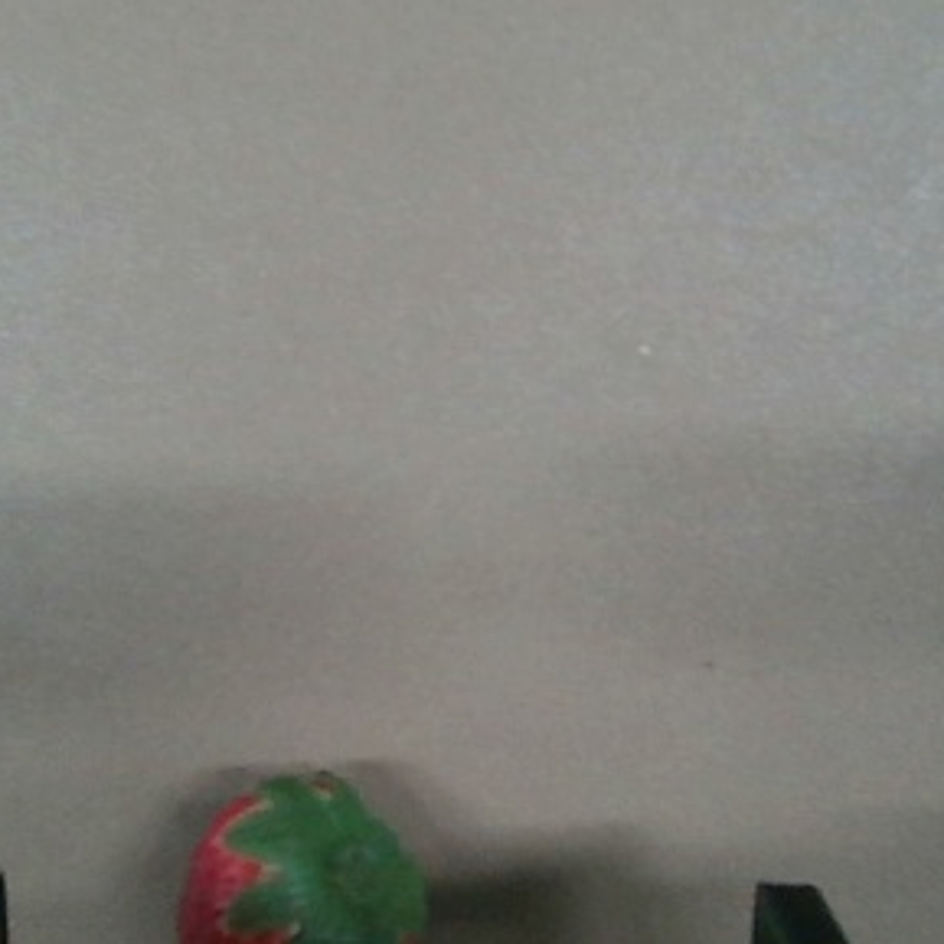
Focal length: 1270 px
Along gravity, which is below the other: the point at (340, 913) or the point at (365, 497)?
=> point at (365, 497)
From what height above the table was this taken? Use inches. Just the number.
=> 7.0
